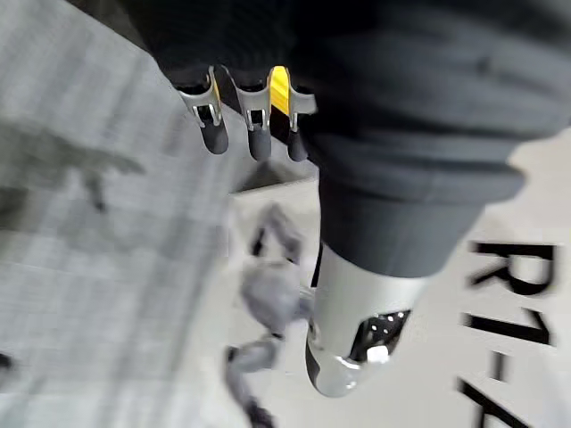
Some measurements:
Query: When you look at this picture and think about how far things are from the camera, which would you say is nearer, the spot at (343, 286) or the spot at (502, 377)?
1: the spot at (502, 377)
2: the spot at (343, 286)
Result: 2: the spot at (343, 286)
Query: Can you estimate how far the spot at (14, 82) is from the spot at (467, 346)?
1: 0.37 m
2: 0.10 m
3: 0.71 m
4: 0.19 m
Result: 3: 0.71 m
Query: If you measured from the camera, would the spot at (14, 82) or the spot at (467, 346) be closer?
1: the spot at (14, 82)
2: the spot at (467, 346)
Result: 2: the spot at (467, 346)
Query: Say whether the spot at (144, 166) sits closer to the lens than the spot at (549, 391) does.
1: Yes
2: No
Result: 2: No
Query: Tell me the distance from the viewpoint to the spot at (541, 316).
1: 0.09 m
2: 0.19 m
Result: 2: 0.19 m
